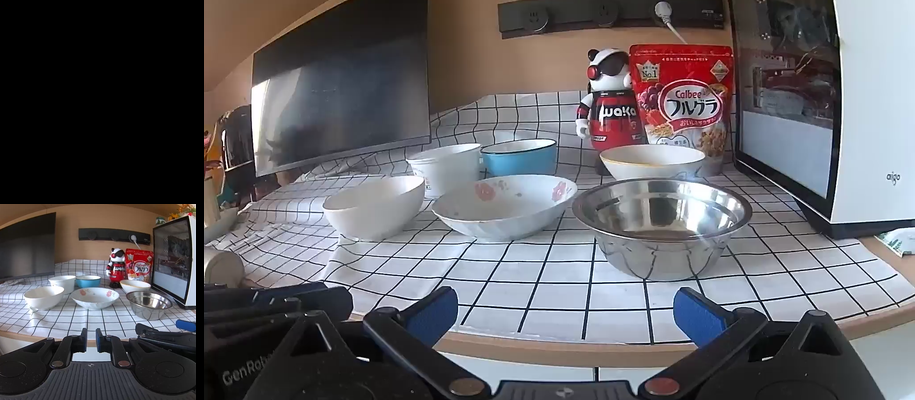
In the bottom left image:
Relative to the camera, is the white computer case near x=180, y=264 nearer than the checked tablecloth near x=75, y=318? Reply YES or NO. NO
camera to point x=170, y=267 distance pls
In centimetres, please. 49.3 cm or so.
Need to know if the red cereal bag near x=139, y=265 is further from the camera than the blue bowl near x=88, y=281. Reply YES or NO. YES
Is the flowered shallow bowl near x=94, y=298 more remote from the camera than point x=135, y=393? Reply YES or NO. YES
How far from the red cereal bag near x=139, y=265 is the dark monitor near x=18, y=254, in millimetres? ~781 mm
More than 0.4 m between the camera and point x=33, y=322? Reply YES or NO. NO
